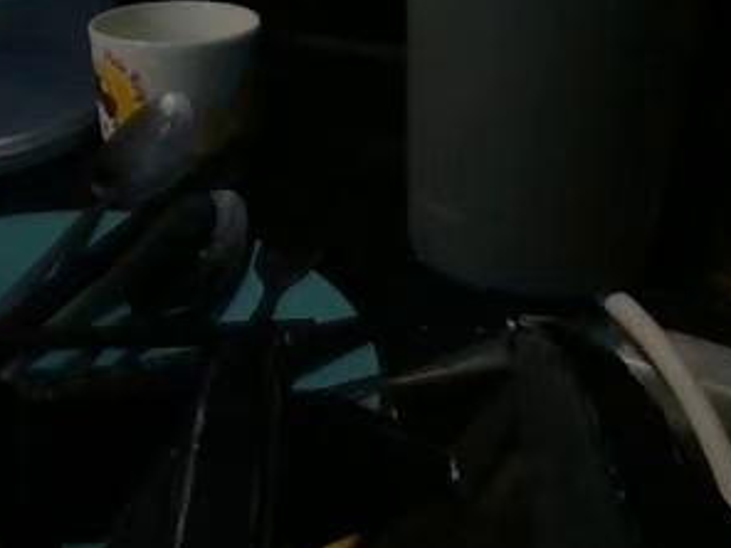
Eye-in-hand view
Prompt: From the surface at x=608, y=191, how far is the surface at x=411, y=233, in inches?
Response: around 3.6 inches

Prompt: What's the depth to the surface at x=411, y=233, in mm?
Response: around 432 millimeters

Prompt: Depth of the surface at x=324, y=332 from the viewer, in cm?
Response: around 34.4 centimeters

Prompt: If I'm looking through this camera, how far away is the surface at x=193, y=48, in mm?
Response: around 463 millimeters

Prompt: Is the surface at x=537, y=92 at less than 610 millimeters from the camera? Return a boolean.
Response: true

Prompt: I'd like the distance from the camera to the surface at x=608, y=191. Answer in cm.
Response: around 37.9 centimeters

